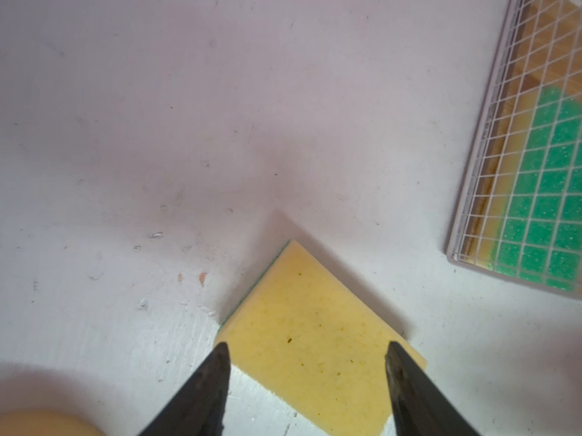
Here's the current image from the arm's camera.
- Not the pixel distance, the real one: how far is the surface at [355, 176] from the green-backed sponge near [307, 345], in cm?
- I get 10 centimeters.
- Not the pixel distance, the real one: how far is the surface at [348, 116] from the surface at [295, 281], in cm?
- I get 10 centimeters.
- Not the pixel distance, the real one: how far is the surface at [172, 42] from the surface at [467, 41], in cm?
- I get 20 centimeters.
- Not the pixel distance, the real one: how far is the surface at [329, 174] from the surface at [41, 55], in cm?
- I get 16 centimeters.
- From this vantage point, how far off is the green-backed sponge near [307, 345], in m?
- Roughly 0.14 meters.
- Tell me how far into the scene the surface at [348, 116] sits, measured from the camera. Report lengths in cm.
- I'd say 16 centimeters.
